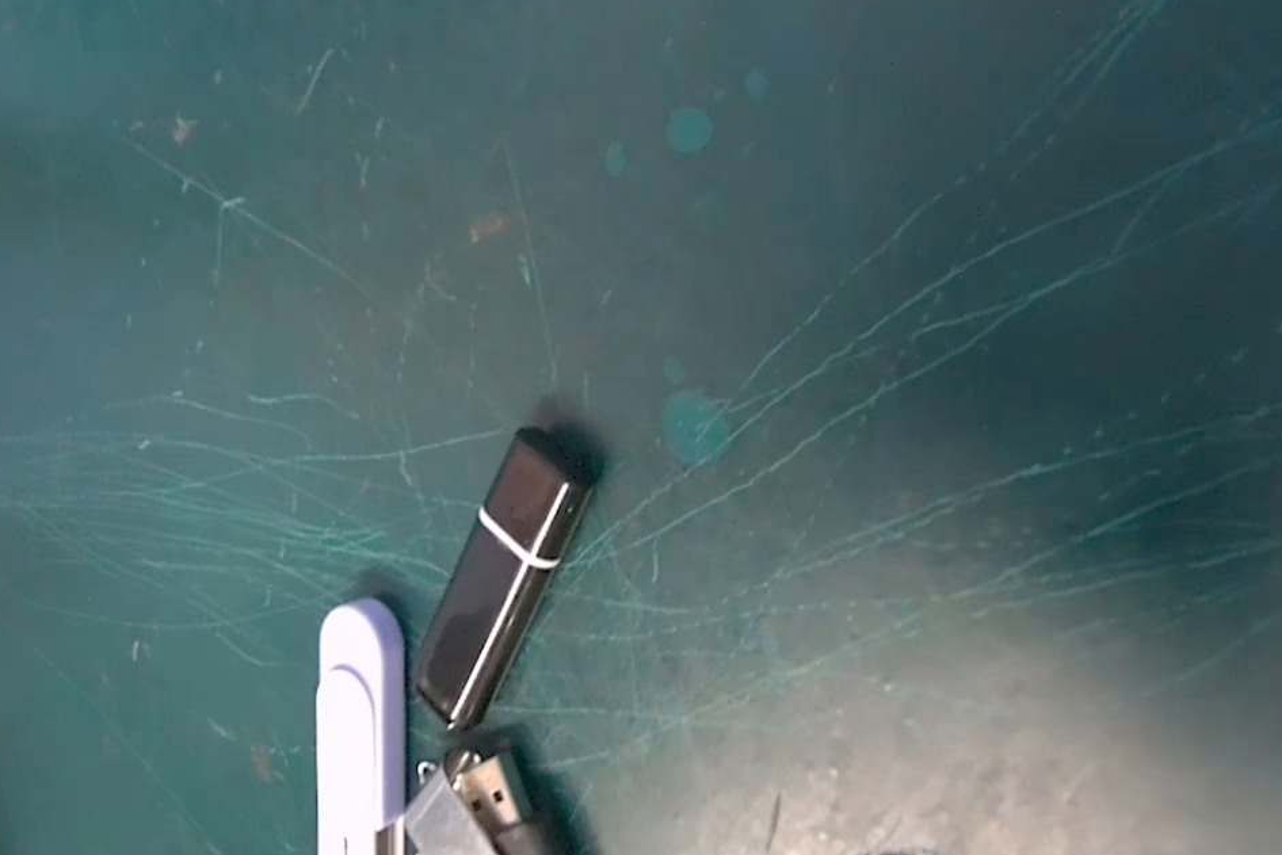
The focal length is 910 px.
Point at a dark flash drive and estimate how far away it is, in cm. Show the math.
Position in the image: (526, 523)
Edges: (438, 711), (559, 449)
Apparent span = √((559 − 438)² + (711 − 449)²) = 289 px
Physical span ≈ 5.7 cm
Depth = focal length × physical span ÷ apparent span = 910 × 5.7 ÷ 289 = 17.9 cm
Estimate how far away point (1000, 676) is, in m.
0.14
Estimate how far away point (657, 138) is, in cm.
15.7
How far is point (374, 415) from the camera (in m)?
0.19
